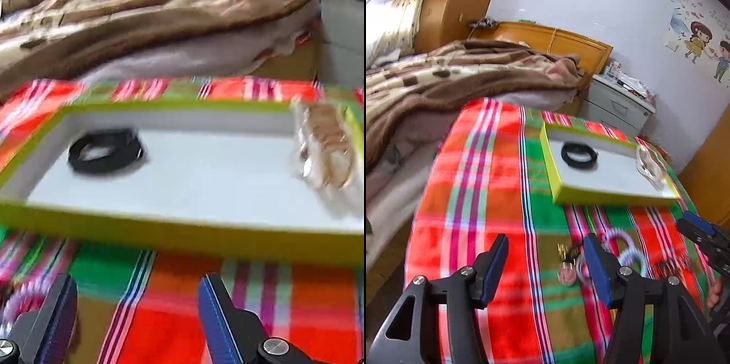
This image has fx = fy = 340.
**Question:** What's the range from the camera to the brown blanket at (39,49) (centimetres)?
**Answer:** 56.0 cm from the camera.

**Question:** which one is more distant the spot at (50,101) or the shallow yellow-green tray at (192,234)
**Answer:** It's the spot at (50,101).

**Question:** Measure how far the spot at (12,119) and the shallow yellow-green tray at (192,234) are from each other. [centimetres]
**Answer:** Just about 30.6 cm.

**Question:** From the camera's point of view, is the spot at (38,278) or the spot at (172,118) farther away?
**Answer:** The spot at (172,118) is further.

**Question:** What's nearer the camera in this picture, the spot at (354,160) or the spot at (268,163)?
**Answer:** The spot at (354,160) is in front.

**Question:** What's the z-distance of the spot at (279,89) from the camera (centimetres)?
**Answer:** 37.0 cm, roughly.

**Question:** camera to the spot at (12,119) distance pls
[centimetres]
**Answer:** The spot at (12,119) sits about 37.9 cm away.

